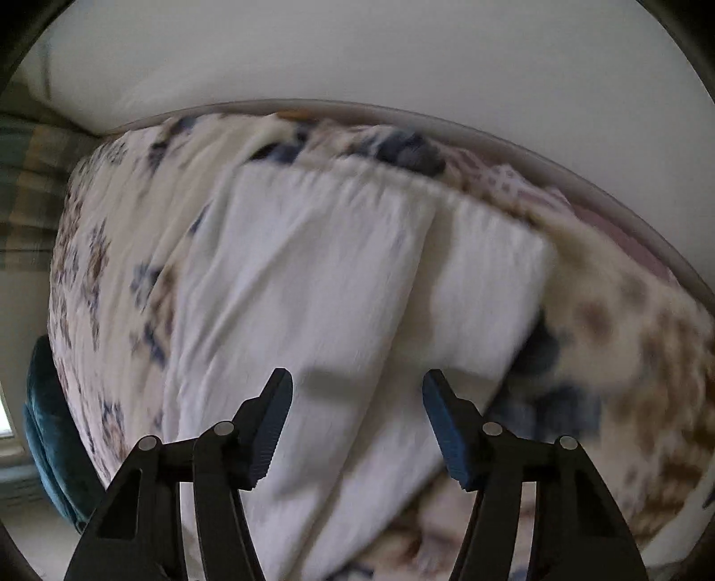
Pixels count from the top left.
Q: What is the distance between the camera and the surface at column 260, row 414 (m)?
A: 0.083 m.
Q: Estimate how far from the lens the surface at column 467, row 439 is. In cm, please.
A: 6.8 cm.
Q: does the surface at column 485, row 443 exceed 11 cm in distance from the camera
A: No.
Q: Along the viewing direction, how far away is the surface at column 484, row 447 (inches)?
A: 2.6 in.
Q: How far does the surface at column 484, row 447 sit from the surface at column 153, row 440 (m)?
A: 0.102 m.
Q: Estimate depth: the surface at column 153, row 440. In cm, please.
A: 6.2 cm.
